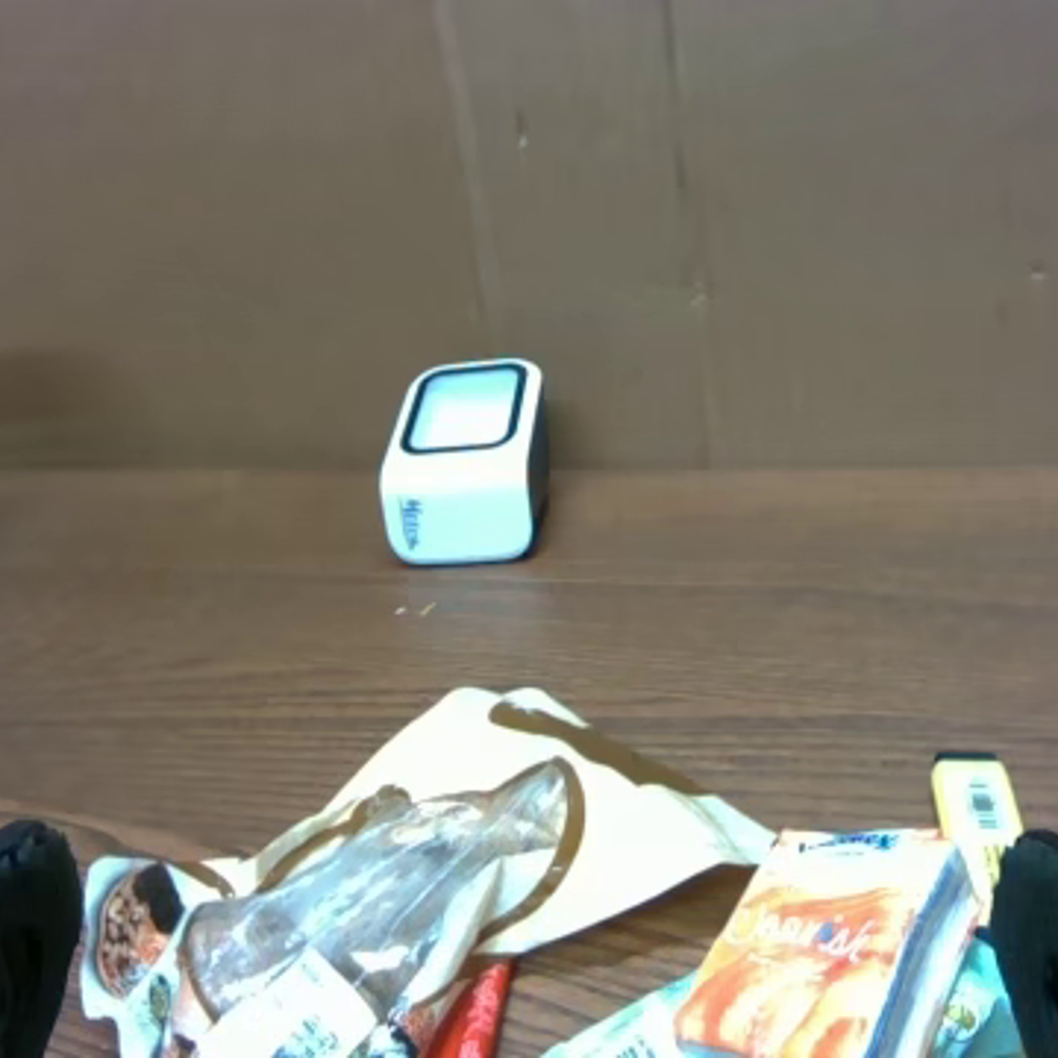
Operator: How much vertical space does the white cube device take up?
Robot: about 8.7 cm
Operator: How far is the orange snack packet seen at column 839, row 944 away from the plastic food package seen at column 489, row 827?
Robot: about 12.3 cm
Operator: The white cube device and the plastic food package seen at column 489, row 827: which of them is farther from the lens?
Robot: the white cube device
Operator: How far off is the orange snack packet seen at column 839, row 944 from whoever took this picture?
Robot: about 23.1 cm
